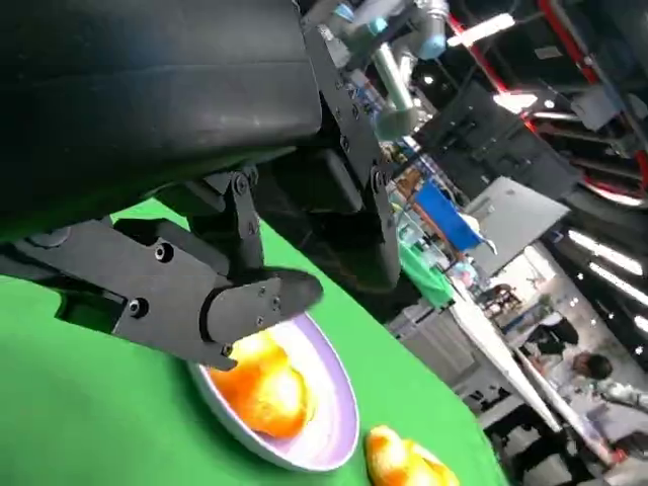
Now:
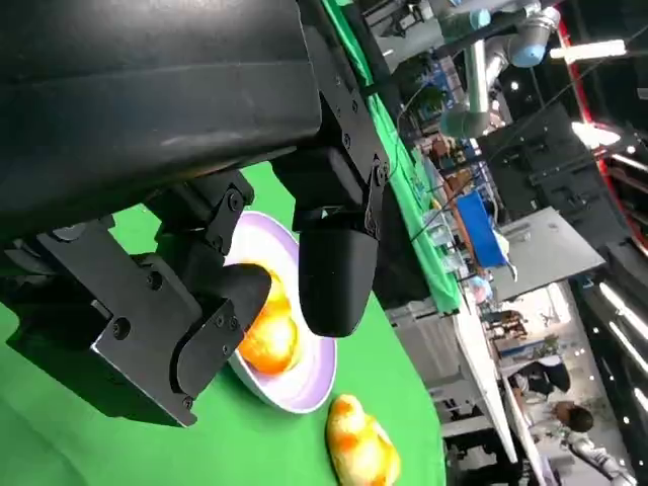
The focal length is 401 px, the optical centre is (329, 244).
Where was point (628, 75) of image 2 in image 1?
[523, 41]
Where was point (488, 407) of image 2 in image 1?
[514, 385]
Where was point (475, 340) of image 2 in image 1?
[478, 324]
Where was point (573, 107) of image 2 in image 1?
[487, 82]
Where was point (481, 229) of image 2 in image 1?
[447, 216]
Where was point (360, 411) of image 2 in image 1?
[397, 439]
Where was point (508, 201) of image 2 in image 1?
[461, 184]
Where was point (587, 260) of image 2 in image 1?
[553, 213]
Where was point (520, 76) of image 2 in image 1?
[430, 70]
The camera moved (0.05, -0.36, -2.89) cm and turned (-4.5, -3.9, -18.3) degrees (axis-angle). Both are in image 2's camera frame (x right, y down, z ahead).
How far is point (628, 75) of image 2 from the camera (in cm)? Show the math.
Same point in image 1: (523, 41)
Lens distortion: small
Corrected for the turn = (523, 41) rotated by (4.5, 3.9, 18.3) degrees = (631, 74)
Disparity in x = 631 - 628 = 3 px, too small to triangulate
Estimated depth ~ 516.2 cm
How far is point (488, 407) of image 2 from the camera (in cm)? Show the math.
Same point in image 1: (514, 385)
Lens distortion: small
Corrected for the turn = (514, 385) rotated by (4.5, 3.9, 18.3) degrees = (492, 409)
Disparity in x = 492 - 488 = 4 px, too small to triangulate
Estimated depth ~ 129.7 cm
